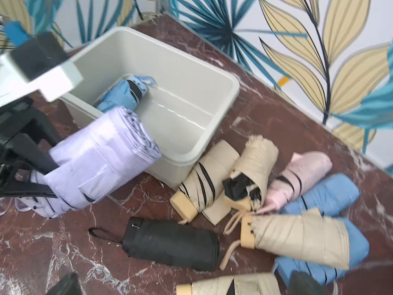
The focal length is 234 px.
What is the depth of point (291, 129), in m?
0.584
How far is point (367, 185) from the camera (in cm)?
51.7
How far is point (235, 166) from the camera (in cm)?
45.0
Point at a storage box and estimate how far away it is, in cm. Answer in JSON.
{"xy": [183, 57], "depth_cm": 45.3}
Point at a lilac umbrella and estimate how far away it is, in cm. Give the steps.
Position in the image: (103, 157)
Endpoints: (63, 140), (101, 199)
Size in the image = √((101 − 63)² + (199 − 140)²) = 70 px
True size ≈ 6.8 cm
Distance = focal length × true size ÷ size in the image = 234 × 6.8 ÷ 70 = 22.7 cm
